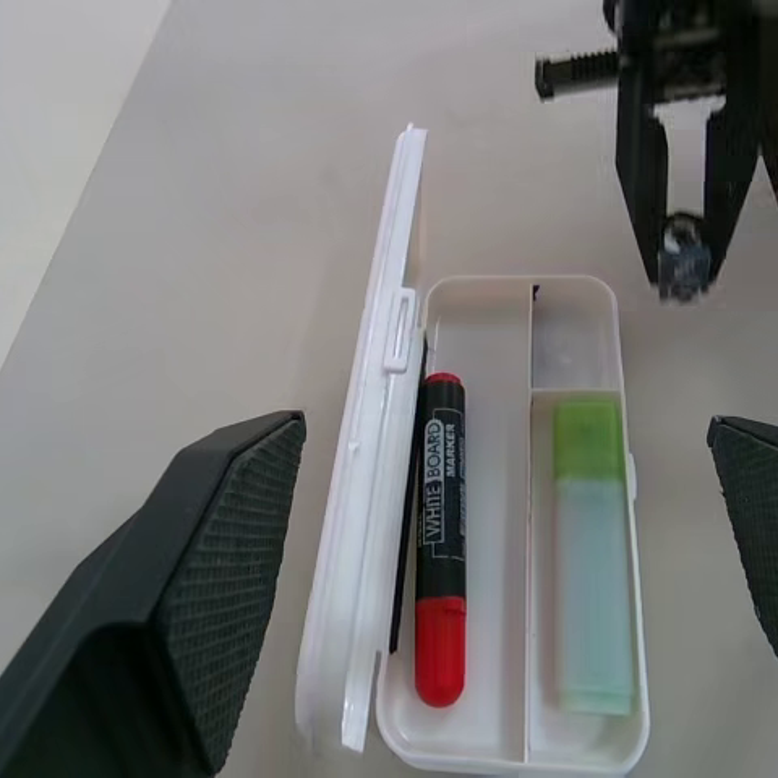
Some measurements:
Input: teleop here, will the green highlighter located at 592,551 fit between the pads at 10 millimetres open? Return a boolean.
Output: False
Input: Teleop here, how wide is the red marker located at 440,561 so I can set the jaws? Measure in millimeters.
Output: Around 17 millimetres.
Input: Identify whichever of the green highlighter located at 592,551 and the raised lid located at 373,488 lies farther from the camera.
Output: The green highlighter.
